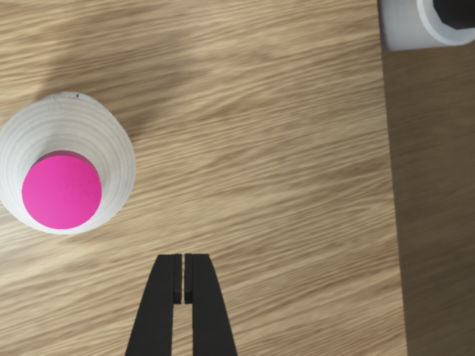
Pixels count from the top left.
Relative to my fingertips, how far to the side is the bottle? A rough figure will do.
46 millimetres left.
hmm, point (x=217, y=7)... left of my hand or right?
Right.
how much the gripper must go left-right, up-down and front-back for touching point (x=381, y=354)? A rough figure will do.
201 millimetres right; 280 millimetres down; 192 millimetres forward.
For alignment with the bottle, how much vertical motion in the tool frame does the gripper need? A rough figure will do.
16 millimetres up.
Tell me whether the jaws would still fall short of the bottle once pushed 20 millimetres along their axis. (yes/no)
Yes.
